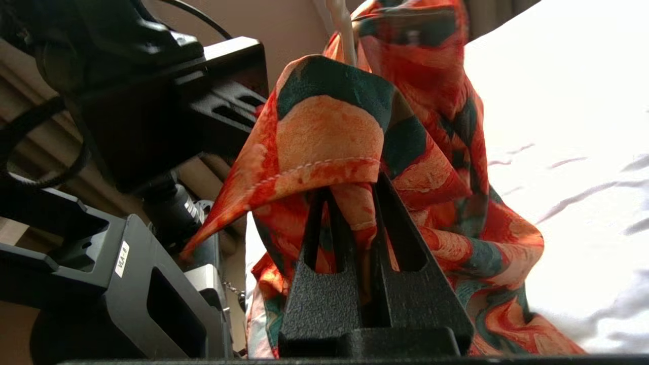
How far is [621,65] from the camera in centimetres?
51.4

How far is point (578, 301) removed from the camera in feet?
1.081

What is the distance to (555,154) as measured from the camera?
1.512 feet

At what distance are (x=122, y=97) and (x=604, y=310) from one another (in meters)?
0.433

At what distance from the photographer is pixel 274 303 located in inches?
20.37

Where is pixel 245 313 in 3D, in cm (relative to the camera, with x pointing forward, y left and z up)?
(60.4, 15.0, -23.7)

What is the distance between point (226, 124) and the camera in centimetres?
16.2

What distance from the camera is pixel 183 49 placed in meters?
0.171

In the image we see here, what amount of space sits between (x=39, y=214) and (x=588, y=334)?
53.2cm

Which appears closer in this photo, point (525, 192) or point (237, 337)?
point (525, 192)

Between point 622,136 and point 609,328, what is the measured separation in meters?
0.268

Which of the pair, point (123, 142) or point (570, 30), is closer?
point (123, 142)

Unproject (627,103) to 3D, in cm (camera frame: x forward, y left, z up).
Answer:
(46.1, -42.9, 11.8)

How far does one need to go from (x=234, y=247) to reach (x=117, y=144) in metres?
1.550

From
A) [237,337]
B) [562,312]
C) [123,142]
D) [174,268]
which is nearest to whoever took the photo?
[123,142]

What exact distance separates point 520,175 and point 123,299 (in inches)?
19.93

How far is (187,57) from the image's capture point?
6.86 inches

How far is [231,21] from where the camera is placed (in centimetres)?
127.2

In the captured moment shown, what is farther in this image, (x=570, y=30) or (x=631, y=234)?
(x=570, y=30)

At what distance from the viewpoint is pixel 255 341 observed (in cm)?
50.6

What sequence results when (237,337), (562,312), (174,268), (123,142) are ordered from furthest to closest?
(237,337), (174,268), (562,312), (123,142)

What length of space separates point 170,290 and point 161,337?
0.079 m

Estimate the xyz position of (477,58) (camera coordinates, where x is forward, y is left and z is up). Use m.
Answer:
(0.712, -0.333, 0.279)
